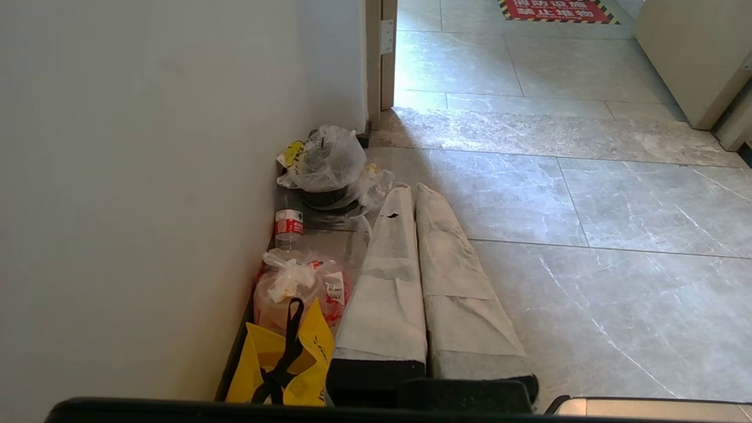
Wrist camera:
1. How much is the width of the trash bag at column 322, row 160? Reply in plain English.
The span of the trash bag at column 322, row 160 from edge to edge is 21.4 centimetres.
2. Say the depth of the label at column 288, row 218. Reply in plain English.
The camera is separated from the label at column 288, row 218 by 91.5 centimetres.
